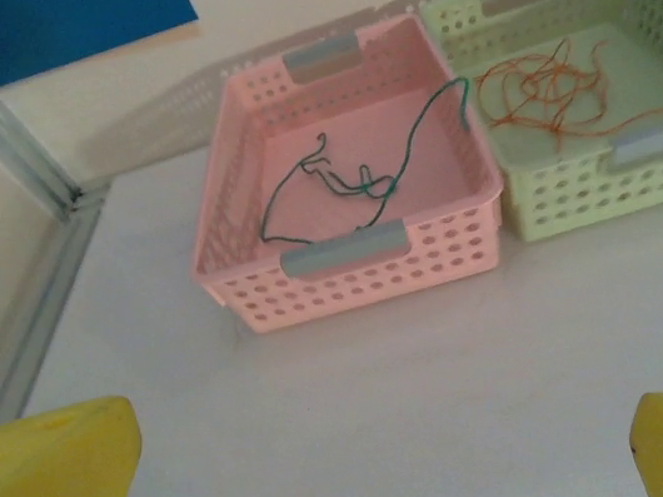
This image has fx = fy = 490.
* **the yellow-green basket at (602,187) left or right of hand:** Right.
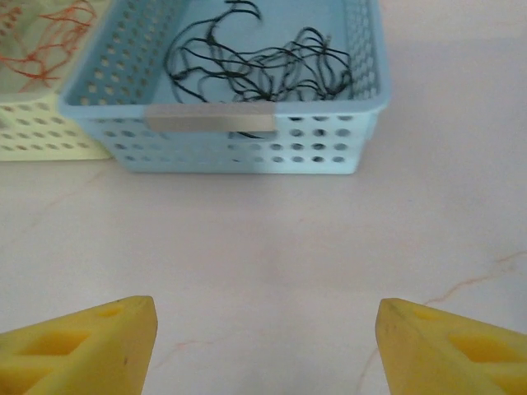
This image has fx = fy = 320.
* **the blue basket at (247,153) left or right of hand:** Left.
